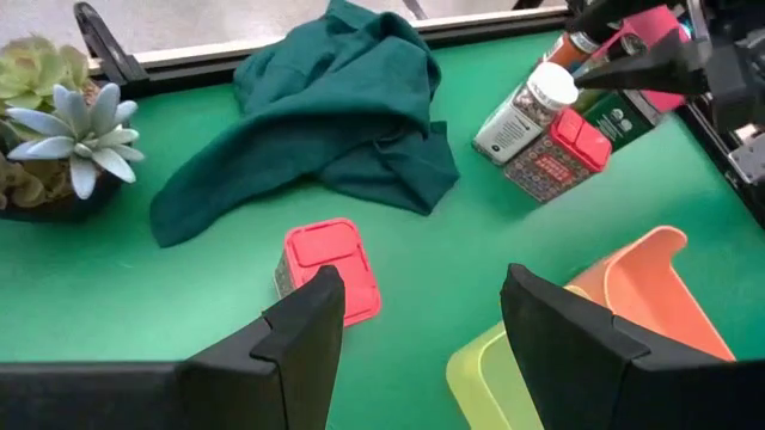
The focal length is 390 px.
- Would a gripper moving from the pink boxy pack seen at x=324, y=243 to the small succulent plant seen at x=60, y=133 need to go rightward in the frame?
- no
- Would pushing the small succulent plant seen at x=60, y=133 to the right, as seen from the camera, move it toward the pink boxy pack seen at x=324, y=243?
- yes
